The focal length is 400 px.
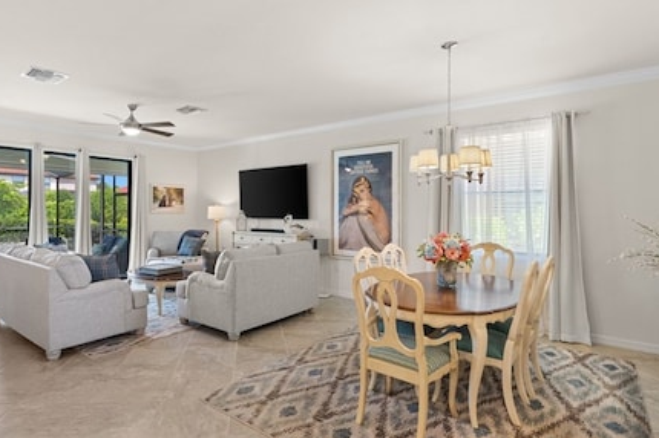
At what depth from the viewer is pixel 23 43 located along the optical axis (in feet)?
9.51

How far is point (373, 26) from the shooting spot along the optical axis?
3004 millimetres

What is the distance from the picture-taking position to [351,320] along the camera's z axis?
17.1 feet

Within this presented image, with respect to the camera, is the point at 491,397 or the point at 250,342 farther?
the point at 250,342

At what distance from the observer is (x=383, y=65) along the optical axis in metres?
3.83

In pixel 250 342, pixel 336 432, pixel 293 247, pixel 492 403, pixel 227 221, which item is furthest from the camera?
pixel 227 221

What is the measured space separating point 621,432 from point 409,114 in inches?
158

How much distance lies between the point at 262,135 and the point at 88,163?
10.1 feet

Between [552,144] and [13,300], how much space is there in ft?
19.8

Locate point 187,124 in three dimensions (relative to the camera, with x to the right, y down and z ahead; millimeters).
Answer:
(-2259, -1489, 6057)

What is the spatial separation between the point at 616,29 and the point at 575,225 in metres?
2.01

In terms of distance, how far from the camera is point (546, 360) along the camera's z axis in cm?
412

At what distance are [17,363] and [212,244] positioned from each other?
4.80 m

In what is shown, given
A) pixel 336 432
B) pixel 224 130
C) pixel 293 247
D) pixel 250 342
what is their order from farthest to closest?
1. pixel 224 130
2. pixel 293 247
3. pixel 250 342
4. pixel 336 432

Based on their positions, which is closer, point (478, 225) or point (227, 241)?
point (478, 225)

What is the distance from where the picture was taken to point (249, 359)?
3823 millimetres

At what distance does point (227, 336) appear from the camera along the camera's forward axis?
4.39 metres

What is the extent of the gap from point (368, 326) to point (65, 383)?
2.47 meters

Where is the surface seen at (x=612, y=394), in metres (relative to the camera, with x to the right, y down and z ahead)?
(2.09, 1.31, 3.44)

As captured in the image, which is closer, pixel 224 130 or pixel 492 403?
pixel 492 403

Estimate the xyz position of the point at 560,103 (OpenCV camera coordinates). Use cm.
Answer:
(244, -126, 471)

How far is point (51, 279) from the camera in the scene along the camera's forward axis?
3447 mm

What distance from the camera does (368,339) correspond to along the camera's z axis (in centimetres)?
273
